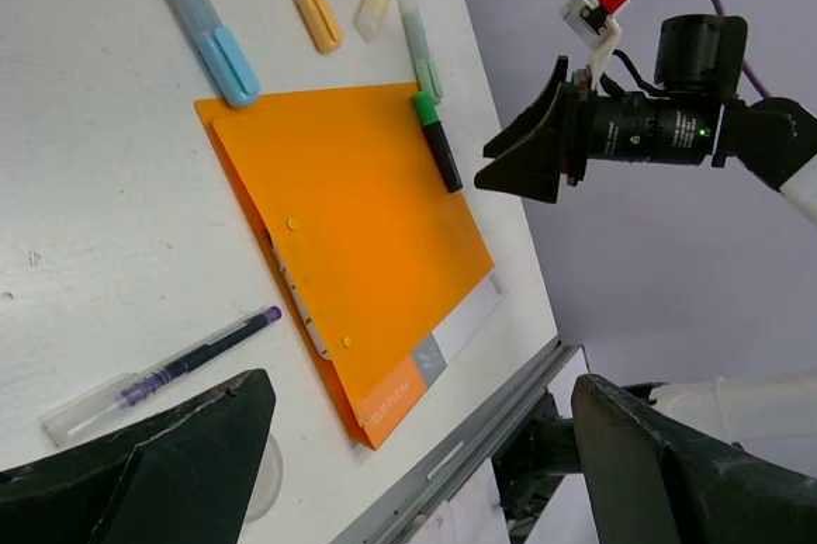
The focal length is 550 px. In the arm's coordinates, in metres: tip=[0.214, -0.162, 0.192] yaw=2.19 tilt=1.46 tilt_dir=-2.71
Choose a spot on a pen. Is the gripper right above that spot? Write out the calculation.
Pen: pixel (79, 418)
Where the gripper would land: (76, 457)
Gap right in the image ≈ -0.003 m
Gap up in the image ≈ 0.016 m
Image right, in the arm's axes = (cos(yaw), sin(yaw)) = (cos(2.19), sin(2.19)) = (-0.580, 0.814)
Image up, in the arm's axes = (-sin(yaw), cos(yaw)) = (-0.814, -0.580)
Move = gap right × image right + gap up × image up = -0.003 × (-0.580, 0.814) + 0.016 × (-0.814, -0.580) = (-0.011, -0.012) m
Target = tip + move = (0.214, -0.162) + (-0.011, -0.012) = (0.203, -0.174) m
Distance to move = √((-0.011)² + (-0.012)²) = 0.016 m
Lined up (within 0.02 m)? 0.016 < 0.02, so yes
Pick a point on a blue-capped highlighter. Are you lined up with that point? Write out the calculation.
Blue-capped highlighter: pixel (214, 41)
Where the gripper would land: (76, 457)
Gap right in the image ≈ -0.006 m (as if seen from straight overhead; perspective puts the point's pixel right of the landing spot)
Gap up in the image ≈ 0.244 m
Image right, in the arm's axes = (cos(yaw), sin(yaw)) = (cos(2.19), sin(2.19)) = (-0.580, 0.814)
Image up, in the arm's axes = (-sin(yaw), cos(yaw)) = (-0.814, -0.580)
Move = gap right × image right + gap up × image up = -0.006 × (-0.580, 0.814) + 0.244 × (-0.814, -0.580) = (-0.195, -0.146) m
Target = tip + move = (0.214, -0.162) + (-0.195, -0.146) = (0.019, -0.308) m
Distance to move = √((-0.195)² + (-0.146)²) = 0.244 m
Lined up (within 0.02 m)? 0.244 ≥ 0.02, so no
